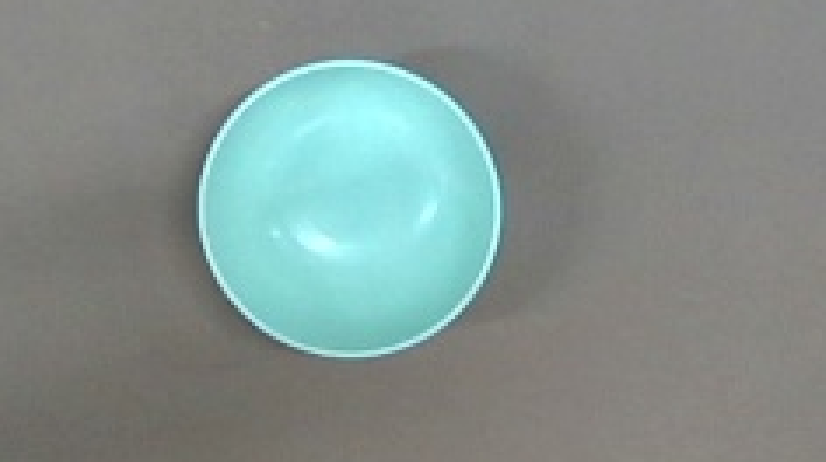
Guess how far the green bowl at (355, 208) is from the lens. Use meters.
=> 0.639
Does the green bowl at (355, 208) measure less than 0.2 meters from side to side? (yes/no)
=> Yes
